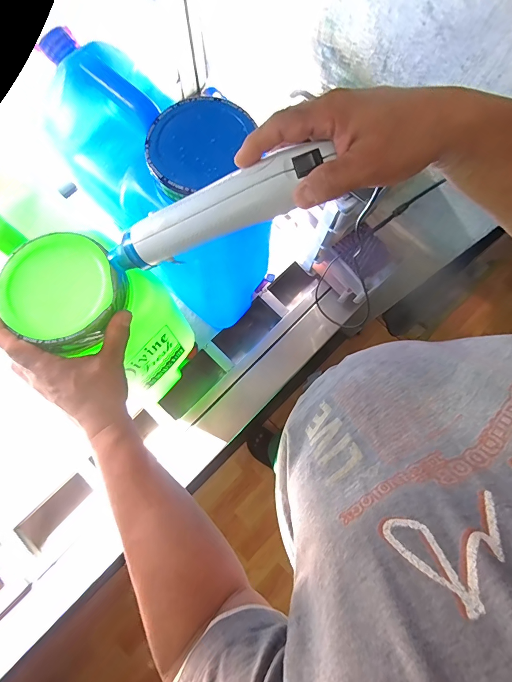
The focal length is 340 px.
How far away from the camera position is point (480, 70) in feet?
1.45

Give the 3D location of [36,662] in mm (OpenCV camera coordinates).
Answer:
(-798, 1168, 1249)

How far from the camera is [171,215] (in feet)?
0.96

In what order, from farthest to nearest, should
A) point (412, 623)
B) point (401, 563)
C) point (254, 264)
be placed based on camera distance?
point (254, 264) > point (401, 563) > point (412, 623)

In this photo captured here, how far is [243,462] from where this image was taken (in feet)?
4.42

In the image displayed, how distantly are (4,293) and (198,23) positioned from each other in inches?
33.69

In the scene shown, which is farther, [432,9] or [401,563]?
[432,9]

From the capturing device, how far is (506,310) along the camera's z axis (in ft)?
4.67

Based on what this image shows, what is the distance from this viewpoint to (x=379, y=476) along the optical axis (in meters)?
0.25

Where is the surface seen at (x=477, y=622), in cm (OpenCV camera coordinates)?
(9.4, 12.0, 14.6)

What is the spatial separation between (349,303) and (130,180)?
1.729 feet

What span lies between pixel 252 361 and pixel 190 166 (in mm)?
482

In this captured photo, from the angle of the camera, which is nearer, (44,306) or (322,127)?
(322,127)

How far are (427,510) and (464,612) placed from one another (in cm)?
5.1

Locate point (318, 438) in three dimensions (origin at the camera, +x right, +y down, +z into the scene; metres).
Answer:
(0.062, 0.098, 0.343)

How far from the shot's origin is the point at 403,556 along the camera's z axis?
0.18 m

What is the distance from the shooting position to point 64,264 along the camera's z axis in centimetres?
34.1

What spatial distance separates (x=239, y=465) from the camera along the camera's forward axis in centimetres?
134.5

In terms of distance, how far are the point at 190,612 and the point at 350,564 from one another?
6.58 inches

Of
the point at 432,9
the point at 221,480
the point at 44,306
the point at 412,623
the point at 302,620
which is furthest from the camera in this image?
the point at 221,480

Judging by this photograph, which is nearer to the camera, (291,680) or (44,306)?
(291,680)

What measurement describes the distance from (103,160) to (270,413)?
110.9 cm

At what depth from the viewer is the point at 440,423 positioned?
265 millimetres
